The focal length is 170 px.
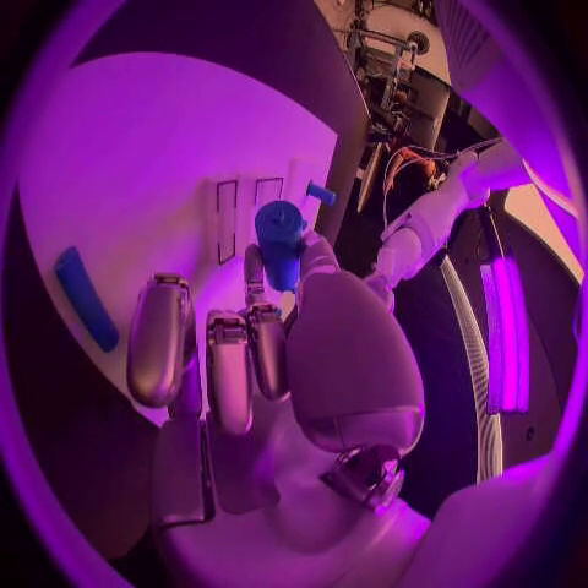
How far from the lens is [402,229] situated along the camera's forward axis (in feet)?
1.02

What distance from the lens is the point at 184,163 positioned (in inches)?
3.07

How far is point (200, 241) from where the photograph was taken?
0.381 ft

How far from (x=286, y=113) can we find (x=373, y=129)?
611 mm

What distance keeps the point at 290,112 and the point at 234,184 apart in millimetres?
100

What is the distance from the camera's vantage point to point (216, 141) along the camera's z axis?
8.9cm

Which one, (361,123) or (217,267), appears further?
(361,123)

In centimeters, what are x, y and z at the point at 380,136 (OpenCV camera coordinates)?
(35.3, -49.2, 47.4)

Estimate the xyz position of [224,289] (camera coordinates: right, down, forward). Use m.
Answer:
(-0.069, -0.003, 0.166)

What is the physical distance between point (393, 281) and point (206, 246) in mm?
339

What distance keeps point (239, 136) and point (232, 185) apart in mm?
35

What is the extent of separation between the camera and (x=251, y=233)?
148mm

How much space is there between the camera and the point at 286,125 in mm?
137

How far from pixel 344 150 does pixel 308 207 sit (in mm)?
200

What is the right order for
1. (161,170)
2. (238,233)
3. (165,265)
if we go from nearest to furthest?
(161,170), (165,265), (238,233)

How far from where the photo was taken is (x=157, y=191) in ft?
0.23

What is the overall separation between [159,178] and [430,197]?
1.664ft

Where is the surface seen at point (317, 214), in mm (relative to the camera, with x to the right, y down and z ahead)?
(63, -143, 354)

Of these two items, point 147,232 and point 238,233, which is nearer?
point 147,232

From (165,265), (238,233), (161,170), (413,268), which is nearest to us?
(161,170)

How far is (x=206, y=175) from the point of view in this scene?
3.77 inches

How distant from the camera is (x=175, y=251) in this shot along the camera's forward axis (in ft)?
0.33

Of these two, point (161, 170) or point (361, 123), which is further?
point (361, 123)
